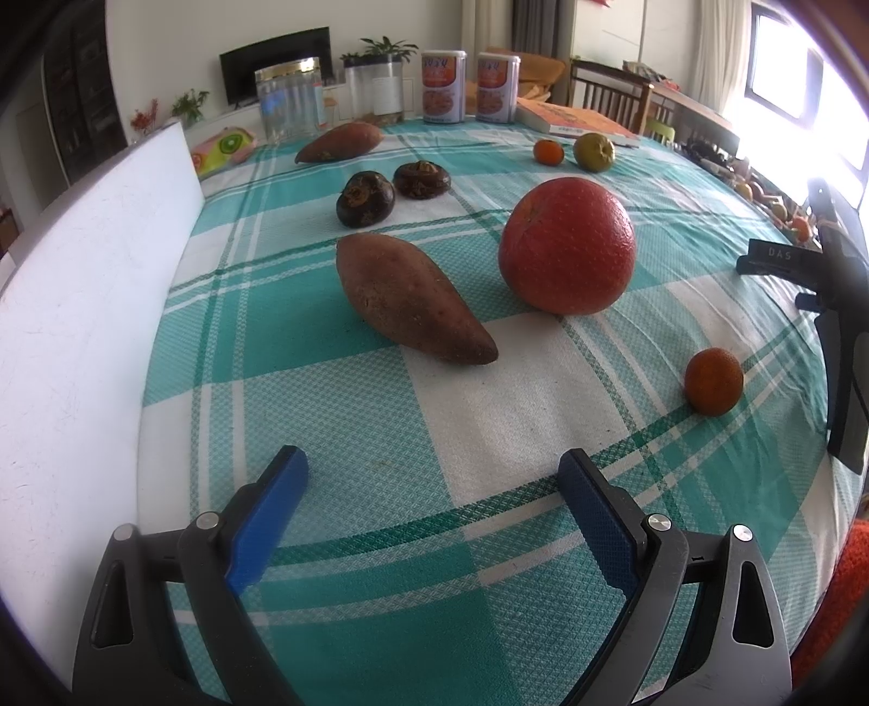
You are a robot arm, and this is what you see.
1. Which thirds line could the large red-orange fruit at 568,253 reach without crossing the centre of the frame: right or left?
Right
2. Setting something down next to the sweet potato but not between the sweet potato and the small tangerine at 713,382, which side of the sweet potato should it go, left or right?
Left
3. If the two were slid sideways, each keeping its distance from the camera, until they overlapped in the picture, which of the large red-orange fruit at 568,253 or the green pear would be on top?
The large red-orange fruit
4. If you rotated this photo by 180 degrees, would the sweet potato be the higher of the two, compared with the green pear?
Yes
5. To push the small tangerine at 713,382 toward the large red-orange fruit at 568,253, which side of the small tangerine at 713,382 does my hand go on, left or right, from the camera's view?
Right
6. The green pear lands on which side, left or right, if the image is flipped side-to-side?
Left
